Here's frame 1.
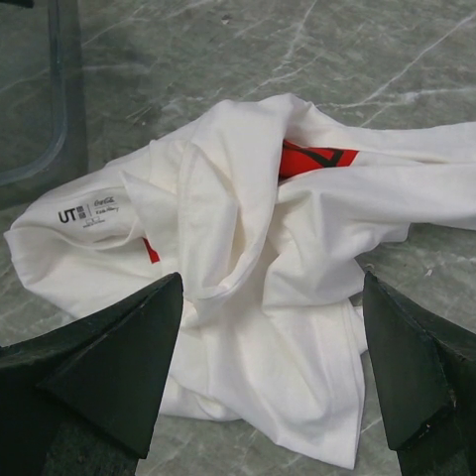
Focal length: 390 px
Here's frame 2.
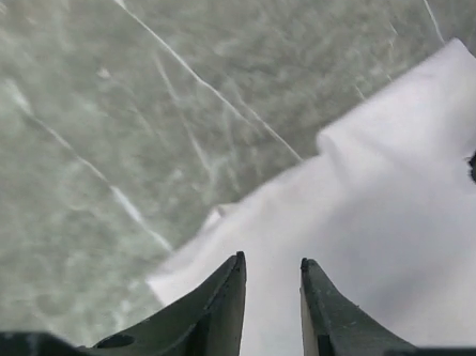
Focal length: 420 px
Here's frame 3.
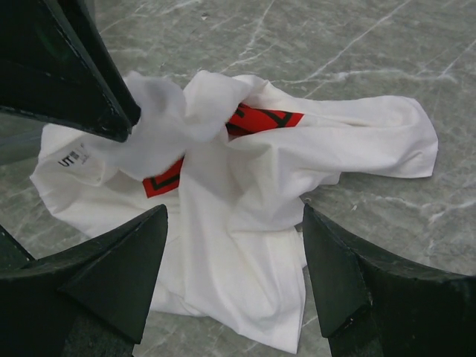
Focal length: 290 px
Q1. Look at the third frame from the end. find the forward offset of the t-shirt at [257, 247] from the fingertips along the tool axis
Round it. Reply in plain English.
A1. 0.10 m along the approach axis.

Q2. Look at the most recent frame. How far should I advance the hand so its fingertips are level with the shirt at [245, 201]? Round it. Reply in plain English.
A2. The shirt at [245, 201] is 0.10 m ahead.

